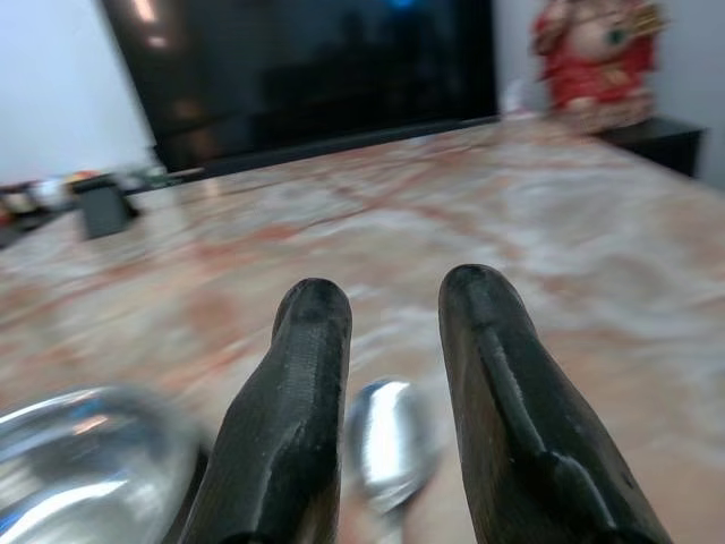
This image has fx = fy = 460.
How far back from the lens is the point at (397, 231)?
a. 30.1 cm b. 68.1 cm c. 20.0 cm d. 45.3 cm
d
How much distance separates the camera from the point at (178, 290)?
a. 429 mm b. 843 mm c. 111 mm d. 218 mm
a
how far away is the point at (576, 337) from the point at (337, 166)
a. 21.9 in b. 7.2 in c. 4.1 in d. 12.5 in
a
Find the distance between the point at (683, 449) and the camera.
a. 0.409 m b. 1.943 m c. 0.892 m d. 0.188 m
d
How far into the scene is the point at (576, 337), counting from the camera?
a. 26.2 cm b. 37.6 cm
a
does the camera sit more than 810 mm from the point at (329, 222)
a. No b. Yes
a
